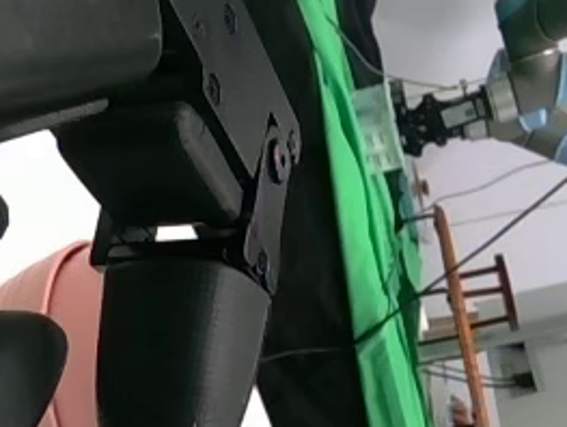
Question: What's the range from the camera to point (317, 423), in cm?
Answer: Close to 116.8 centimetres.

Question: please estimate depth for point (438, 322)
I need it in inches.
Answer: Looks like 68.4 inches.

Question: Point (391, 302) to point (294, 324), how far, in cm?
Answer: About 15.5 centimetres apart.

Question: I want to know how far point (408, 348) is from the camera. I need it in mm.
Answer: Looks like 1364 millimetres.

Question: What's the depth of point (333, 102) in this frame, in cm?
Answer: 102.4 centimetres from the camera.

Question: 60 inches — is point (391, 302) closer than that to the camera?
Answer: Yes

